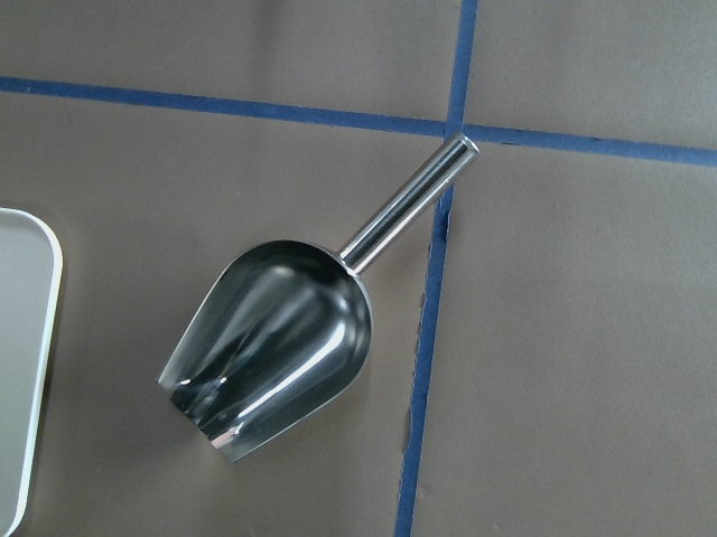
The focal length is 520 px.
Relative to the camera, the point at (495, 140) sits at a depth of 33.1 cm.
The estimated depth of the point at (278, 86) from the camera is 34.1 cm.
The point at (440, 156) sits 27.8 cm from the camera.
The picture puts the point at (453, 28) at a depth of 33.5 cm.
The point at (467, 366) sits 32.7 cm from the camera.
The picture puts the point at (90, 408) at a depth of 34.1 cm.
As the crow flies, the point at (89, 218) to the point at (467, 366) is 26.7 cm.
